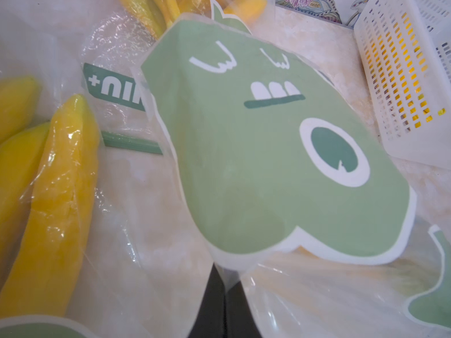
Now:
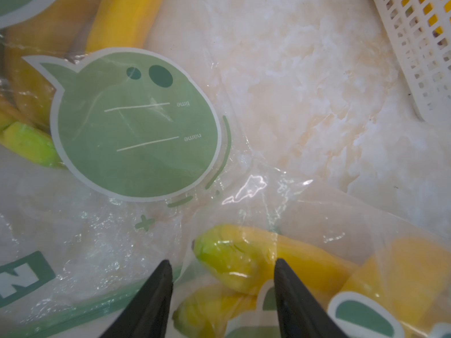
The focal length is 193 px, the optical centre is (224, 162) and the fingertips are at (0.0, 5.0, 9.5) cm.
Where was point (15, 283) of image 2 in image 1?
[141, 97]
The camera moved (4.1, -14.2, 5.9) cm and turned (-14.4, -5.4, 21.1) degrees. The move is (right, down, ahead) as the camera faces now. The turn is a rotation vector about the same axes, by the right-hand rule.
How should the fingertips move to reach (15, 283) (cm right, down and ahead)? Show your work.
In image 1: (141, 97)
Lens distortion: small
Corrected for the turn = (141, 97) rotated by (14.4, 5.4, -21.1) degrees = (127, 77)
Parallax in y = 77 - 283 = -206 px
Pixels from centre = 77 - 162 = -85 px
Depth = (focal length × move down - pixels from centre × move ahead) / parallax = (193 × (-14.2) - (-85) × 5.9) / (-206) = (-2740.6 - (-501.5)) / (-206) = -2239.1 / (-206) = 10.9 cm
Right of the camera ≈ -11.8 cm
Down from the camera ≈ 6.4 cm
From the fingertips = (right, down, depth) - fingertips = (-11.8, 6.4, 10.9) - (0.0, 5.0, 9.5) = (-11.8, 1.4, 1.4) cm
Would the fingertips close on that exact spot? no
